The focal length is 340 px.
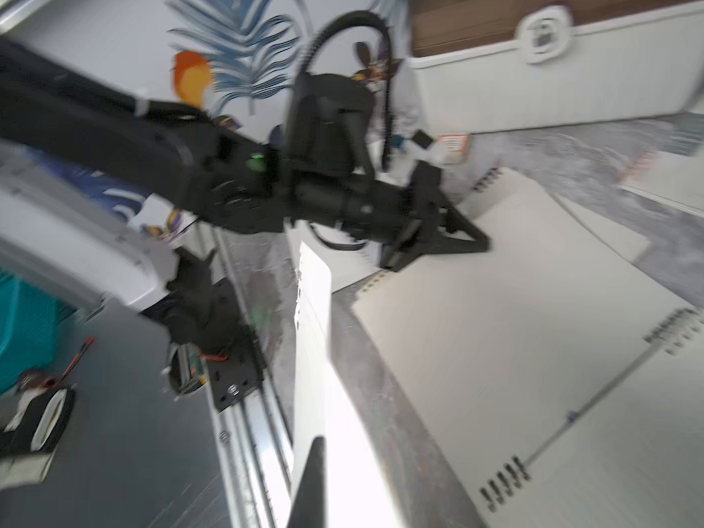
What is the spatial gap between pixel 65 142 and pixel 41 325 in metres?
0.566

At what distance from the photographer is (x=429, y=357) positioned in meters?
0.385

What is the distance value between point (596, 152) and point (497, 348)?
0.288 metres

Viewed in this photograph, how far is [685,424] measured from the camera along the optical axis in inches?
11.40

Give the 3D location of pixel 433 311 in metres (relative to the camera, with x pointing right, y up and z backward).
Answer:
(0.096, -0.053, -0.413)

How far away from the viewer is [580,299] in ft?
1.197

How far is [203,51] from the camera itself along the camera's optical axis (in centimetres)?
56.1

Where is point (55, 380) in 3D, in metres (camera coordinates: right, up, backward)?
(-0.518, -0.190, -0.565)

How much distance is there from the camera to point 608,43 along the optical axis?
0.398m

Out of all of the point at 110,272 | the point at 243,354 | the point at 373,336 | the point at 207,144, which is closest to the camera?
the point at 207,144

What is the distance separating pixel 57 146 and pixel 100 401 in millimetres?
439

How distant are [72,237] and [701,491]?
537 mm

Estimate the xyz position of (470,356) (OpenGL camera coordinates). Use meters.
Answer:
(0.126, -0.092, -0.371)

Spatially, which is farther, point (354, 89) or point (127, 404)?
point (127, 404)

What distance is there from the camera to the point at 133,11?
0.495 meters

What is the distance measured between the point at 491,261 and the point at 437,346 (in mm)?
121

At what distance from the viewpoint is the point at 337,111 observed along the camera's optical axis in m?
0.274

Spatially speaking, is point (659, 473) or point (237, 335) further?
point (237, 335)

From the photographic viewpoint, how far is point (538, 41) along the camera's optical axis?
1.349 ft

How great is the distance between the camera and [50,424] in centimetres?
48.9

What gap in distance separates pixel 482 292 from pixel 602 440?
0.535ft

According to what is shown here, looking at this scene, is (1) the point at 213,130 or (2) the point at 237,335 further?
(2) the point at 237,335

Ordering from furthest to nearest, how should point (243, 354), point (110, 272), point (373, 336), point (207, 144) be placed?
point (243, 354) > point (373, 336) > point (110, 272) > point (207, 144)
